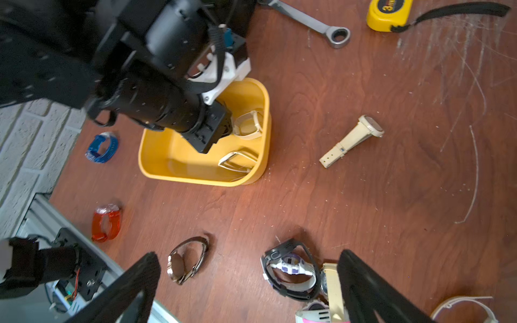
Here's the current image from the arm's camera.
**Question:** If this photo were mirrored left to right, would the tape measure at pixel (x=388, y=12) end up on the left half?
**Answer:** Yes

**Question:** Coming at the spanner at pixel (x=336, y=35) from the side opposite the gripper: is that from the left or right in the image?
**Answer:** Right

